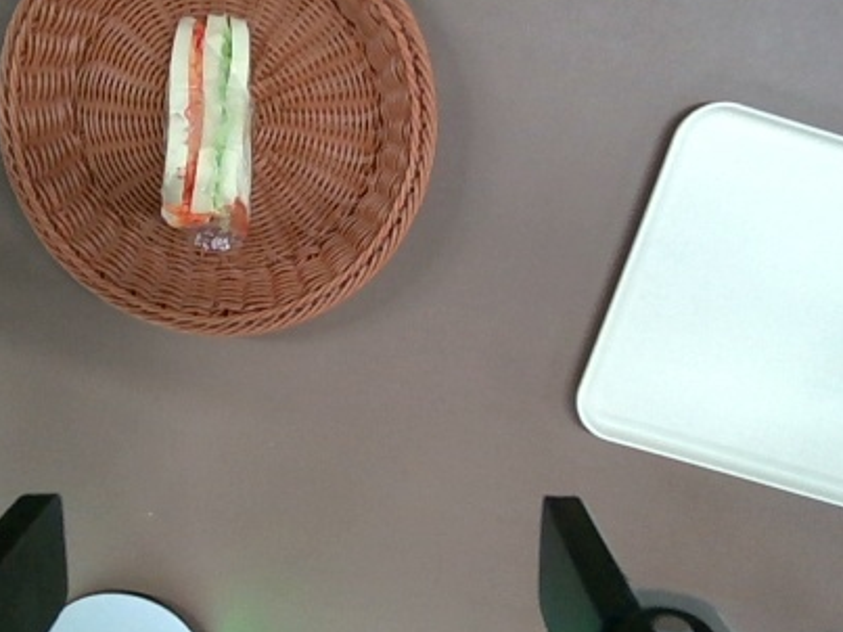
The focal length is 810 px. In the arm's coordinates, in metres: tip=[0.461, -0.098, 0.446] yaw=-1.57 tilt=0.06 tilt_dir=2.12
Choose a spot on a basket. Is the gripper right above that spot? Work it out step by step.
Basket: at (365, 224)
Where the gripper would land: (376, 208)
Gap right in the image ≈ -0.008 m
Gap up in the image ≈ -0.012 m
Image right, in the arm's axes = (cos(yaw), sin(yaw)) = (cos(-1.57), sin(-1.57)) = (0.001, -1.000)
Image up, in the arm's axes = (-sin(yaw), cos(yaw)) = (1.000, 0.001)
Move = gap right · image right + gap up · image up = -0.008 · (0.001, -1.000) + (-0.012) · (1.000, 0.001) = (-0.012, 0.008) m
New position = tip + move = (0.461, -0.098) + (-0.012, 0.008) = (0.449, -0.090) m
Length of the move = √((-0.012)² + 0.008²) = 0.014 m
Lined up (within 0.02 m)? 0.014 < 0.02, so yes
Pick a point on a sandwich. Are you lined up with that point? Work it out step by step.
Sandwich: at (212, 124)
Where the gripper would land: (376, 208)
Gap right in the image ≈ -0.098 m
Gap up in the image ≈ 0.061 m
Image right, in the arm's axes = (cos(yaw), sin(yaw)) = (cos(-1.57), sin(-1.57)) = (0.001, -1.000)
Image up, in the arm's axes = (-sin(yaw), cos(yaw)) = (1.000, 0.001)
Move = gap right · image right + gap up · image up = -0.098 · (0.001, -1.000) + 0.061 · (1.000, 0.001) = (0.061, 0.098) m
New position = tip + move = (0.461, -0.098) + (0.061, 0.098) = (0.522, 0.000) m
Length of the move = √(0.061² + 0.098²) = 0.115 m
Lined up (within 0.02 m)? 0.115 ≥ 0.02, so no
